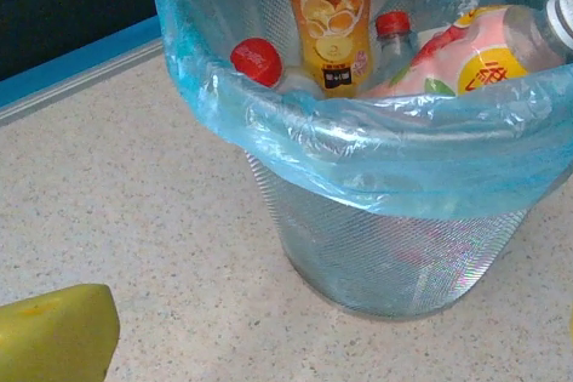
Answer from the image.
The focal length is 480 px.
From where the camera sits, is the bin at (395, 149) closer or farther than the orange-label bottle at (328, 28)?

Closer

Is the bin at (395, 149) more than 50 millimetres off-axis relative to the gripper? (Y/N)

N

Ignoring left and right, is the orange-label bottle at (328, 28) up or down from the bin at (395, 149) in the picture?

Up

